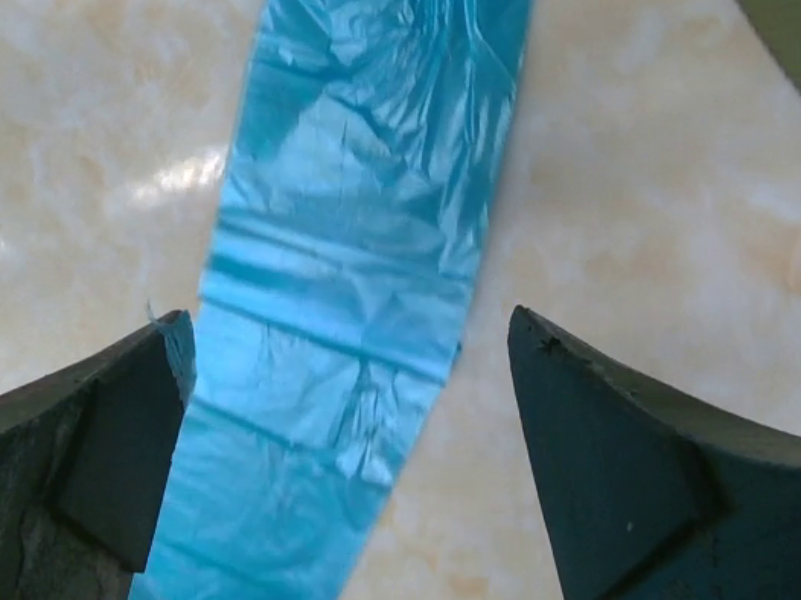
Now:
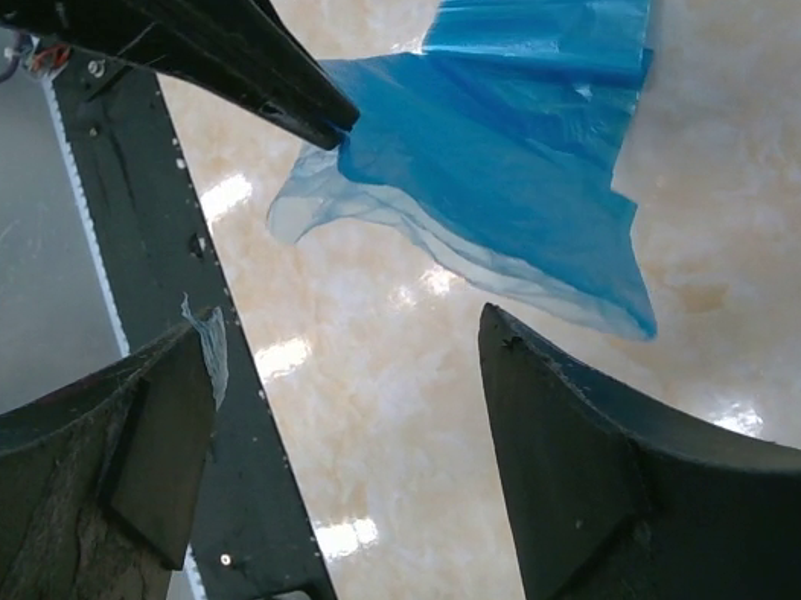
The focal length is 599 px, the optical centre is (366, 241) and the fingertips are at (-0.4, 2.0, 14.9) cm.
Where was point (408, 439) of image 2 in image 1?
out of view
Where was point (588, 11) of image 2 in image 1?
[397, 300]
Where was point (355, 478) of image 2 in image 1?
out of view
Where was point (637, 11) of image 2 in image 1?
[449, 312]
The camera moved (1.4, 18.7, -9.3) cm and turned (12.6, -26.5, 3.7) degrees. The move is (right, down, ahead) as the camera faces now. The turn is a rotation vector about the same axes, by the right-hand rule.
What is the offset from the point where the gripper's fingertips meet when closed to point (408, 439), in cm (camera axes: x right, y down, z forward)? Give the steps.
Same point in image 1: out of view, so can't triangulate
Depth ~ 36.4 cm
Right of the camera = (x - centre x) * depth / focal length = (408 - 366) * 36.4 / 599 = 2.6 cm
Down from the camera = (y - centre y) * depth / focal length = (439 - 241) * 36.4 / 599 = 12.0 cm
From the fingertips = (right, down, depth) - fingertips = (2.6, 12.0, 36.4) - (-0.4, 2.0, 14.9) = (3.0, 10.0, 21.5) cm
Between the fingers? no
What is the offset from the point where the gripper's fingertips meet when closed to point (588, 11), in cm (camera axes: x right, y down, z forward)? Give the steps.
Same point in image 1: (397, 300)
Lens distortion: small
Corrected for the turn = (397, 300) rotated by (-12.6, 26.5, -3.7) degrees = (726, 448)
Parallax in y = 448 - 11 = 437 px
Pixels from centre = 448 - 241 = 207 px
Depth = (focal length * move down - pixels from centre * move ahead) / parallax = (599 * 18.7 - 207 * (-9.3)) / 437 = (11201.3 - (-1925.1)) / 437 = 13126.4 / 437 = 30.0 cm
Right of the camera = (x - centre x) * depth / focal length = (588 - 366) * 30.0 / 599 = 11.1 cm
Down from the camera = (y - centre y) * depth / focal length = (11 - 241) * 30.0 / 599 = -11.5 cm
From the fingertips = (right, down, depth) - fingertips = (11.1, -11.5, 30.0) - (-0.4, 2.0, 14.9) = (11.5, -13.5, 15.1) cm
Between the fingers? no
